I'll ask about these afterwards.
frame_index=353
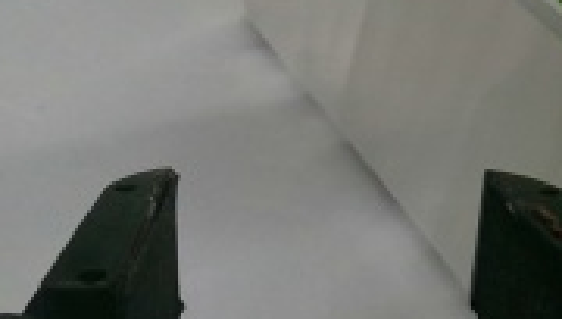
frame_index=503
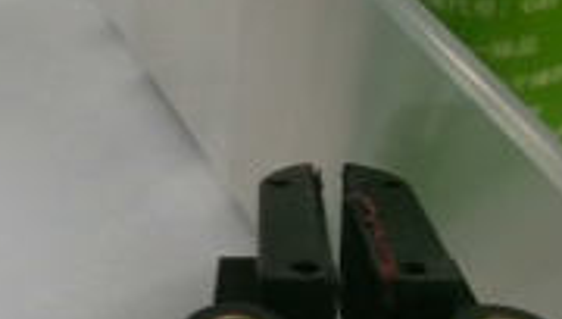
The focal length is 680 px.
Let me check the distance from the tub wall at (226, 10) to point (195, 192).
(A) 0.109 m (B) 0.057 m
B

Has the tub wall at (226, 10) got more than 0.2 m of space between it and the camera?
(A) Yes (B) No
B

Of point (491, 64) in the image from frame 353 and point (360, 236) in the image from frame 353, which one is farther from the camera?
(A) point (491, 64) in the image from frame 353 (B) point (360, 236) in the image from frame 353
B

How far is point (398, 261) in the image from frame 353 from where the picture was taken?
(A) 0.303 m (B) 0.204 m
B

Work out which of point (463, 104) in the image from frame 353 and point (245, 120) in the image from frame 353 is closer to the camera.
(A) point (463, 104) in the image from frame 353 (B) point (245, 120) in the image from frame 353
A

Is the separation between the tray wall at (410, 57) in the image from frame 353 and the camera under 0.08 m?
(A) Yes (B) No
B

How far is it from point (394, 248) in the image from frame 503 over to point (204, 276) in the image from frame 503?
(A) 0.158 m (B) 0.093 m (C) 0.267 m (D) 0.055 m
B

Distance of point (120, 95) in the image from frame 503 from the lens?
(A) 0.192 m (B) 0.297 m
A

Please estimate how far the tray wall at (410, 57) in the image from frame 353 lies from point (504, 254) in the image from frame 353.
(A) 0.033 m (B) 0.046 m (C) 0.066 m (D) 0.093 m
D

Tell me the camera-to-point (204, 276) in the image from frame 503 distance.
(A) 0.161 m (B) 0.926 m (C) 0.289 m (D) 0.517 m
A

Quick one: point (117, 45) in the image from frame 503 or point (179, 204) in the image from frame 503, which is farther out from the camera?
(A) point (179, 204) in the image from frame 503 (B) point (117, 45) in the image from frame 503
B

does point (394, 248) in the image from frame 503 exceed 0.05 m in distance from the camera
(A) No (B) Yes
B

